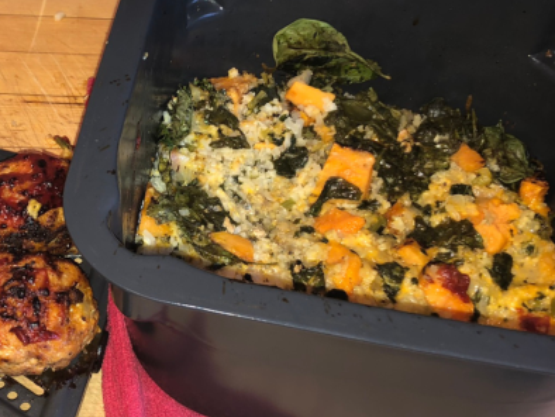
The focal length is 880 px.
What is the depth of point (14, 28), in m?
0.570
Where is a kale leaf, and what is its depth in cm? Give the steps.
Location: (320, 54)
Opposite edges: (275, 35), (382, 75)
Span in pixels = √((382 - 275)² + (75 - 35)²) = 114 px
Physical span ≈ 5.8 cm
Depth = focal length · physical span / span in pixels = 880 · 5.8 / 114 = 44.8 cm
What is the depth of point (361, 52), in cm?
45.3
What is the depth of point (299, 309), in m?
0.287
